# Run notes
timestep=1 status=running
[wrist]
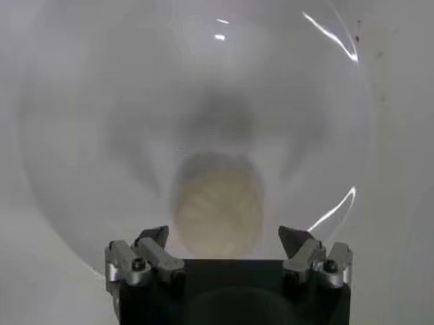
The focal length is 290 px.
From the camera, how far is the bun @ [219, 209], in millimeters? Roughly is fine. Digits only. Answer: 277
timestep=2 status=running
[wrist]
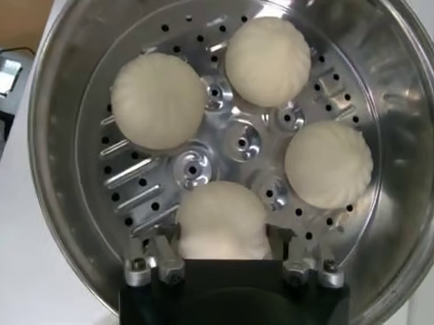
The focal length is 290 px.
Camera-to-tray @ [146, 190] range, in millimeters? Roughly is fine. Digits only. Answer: 245
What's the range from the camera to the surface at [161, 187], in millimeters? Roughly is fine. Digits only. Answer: 247
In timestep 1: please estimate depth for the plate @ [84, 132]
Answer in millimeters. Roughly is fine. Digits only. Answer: 250
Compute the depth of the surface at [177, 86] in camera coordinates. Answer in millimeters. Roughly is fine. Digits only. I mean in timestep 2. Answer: 218
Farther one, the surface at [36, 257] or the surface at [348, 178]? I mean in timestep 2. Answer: surface at [36, 257]
